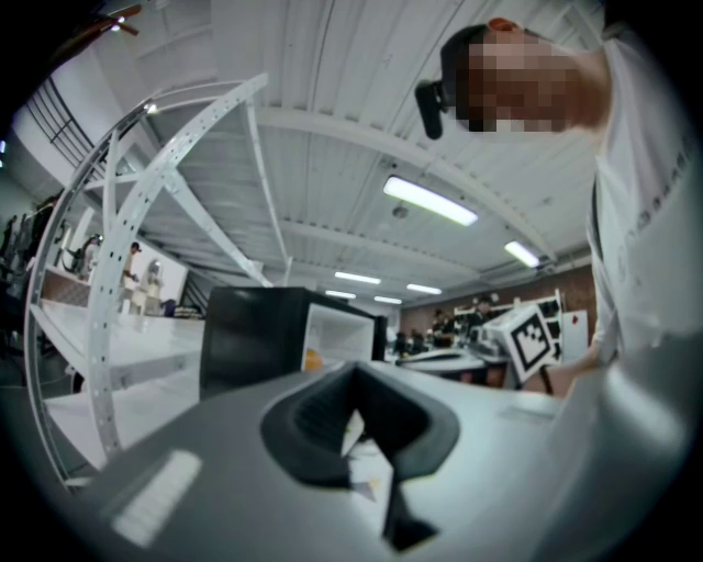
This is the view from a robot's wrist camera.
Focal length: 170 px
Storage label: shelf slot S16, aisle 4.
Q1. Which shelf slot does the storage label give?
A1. The label gives shelf slot S16.

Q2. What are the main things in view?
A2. A metal shelving rack, a dark open-fronted box, a person, a cube with a black-and-white marker, and ceiling lights are in view.

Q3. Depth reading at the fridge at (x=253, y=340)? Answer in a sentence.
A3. The distance from the camera to the fridge at (x=253, y=340) is 0.8 feet.

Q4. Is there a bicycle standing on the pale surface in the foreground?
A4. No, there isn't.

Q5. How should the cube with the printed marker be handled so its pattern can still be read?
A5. Hold it without covering the pattern.

